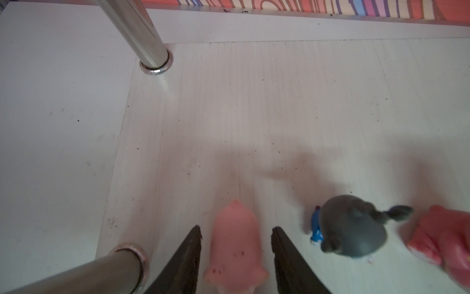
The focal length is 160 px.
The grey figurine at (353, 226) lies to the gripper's right.
